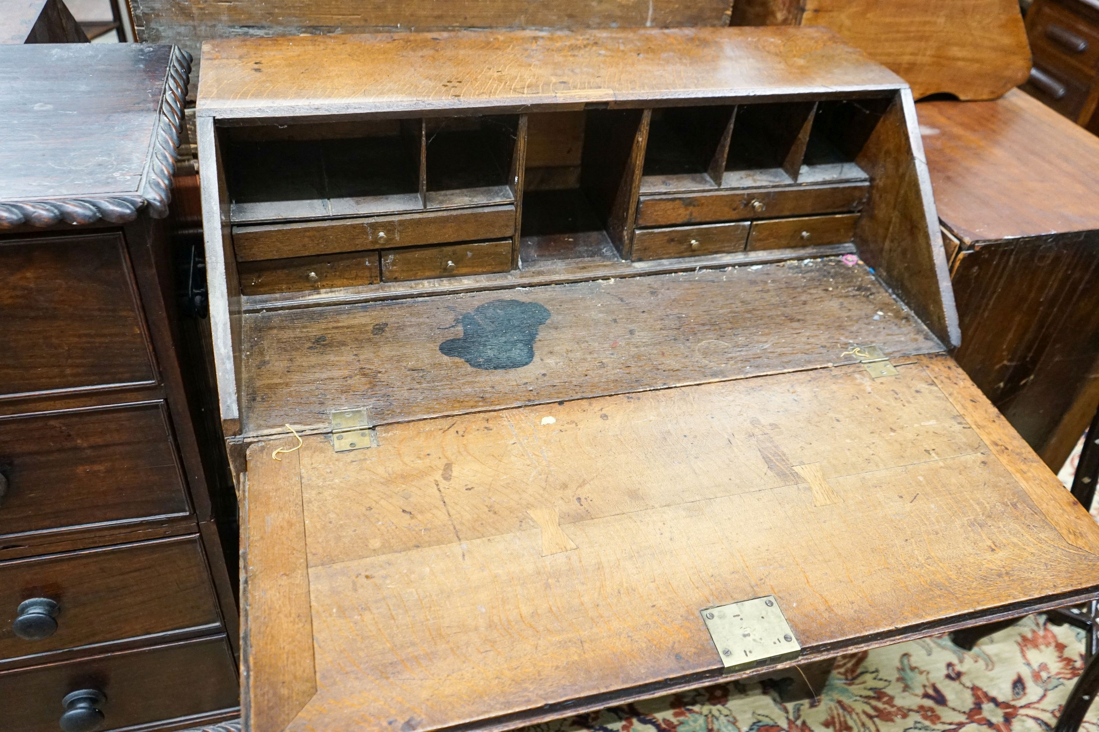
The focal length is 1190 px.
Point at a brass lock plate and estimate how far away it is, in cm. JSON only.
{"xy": [751, 633], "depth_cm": 113.1}
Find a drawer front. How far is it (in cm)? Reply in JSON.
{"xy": [372, 233], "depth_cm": 141.7}
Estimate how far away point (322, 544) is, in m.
1.174
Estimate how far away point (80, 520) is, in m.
1.362
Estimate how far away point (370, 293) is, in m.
1.452
